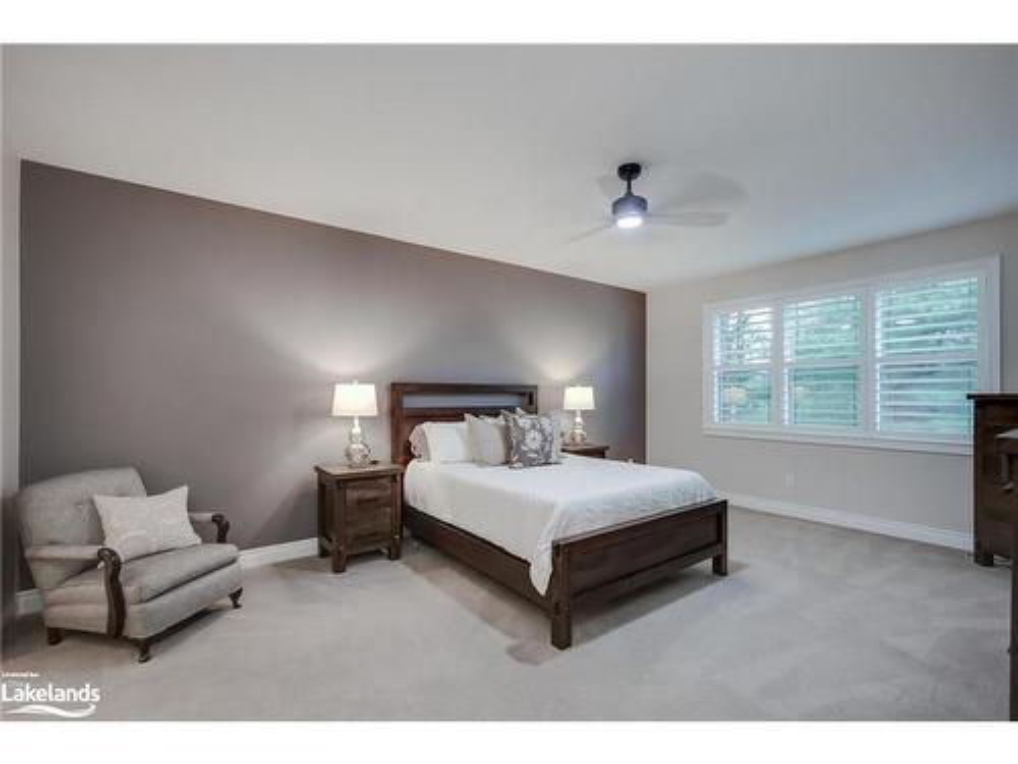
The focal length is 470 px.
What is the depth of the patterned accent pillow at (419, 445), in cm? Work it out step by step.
Endpoints: (416, 424), (423, 461)
True span ≈ 31.4 cm
Span in pixels = √((423 - 416)² + (461 - 424)²) = 38 px
Depth = focal length × true span / span in pixels = 470 × 31.4 / 38 = 388.4 cm
